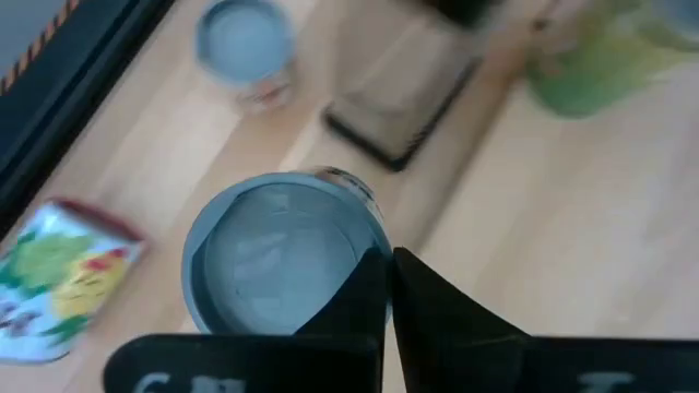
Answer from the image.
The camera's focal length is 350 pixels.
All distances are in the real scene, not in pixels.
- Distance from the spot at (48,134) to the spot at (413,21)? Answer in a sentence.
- My estimate is 29.4 cm.
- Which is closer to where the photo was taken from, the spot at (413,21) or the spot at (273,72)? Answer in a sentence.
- I'd say the spot at (273,72).
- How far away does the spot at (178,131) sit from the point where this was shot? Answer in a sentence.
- It's about 27.6 cm away.
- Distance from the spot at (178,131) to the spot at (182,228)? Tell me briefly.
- Around 7.6 cm, point to point.
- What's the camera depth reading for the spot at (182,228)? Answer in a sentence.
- It's roughly 26.9 cm from the lens.
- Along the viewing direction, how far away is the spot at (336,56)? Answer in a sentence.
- It's about 29.0 cm away.
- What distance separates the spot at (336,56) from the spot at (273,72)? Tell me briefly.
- Just about 7.7 cm.
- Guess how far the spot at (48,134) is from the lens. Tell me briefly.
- Close to 25.5 cm.
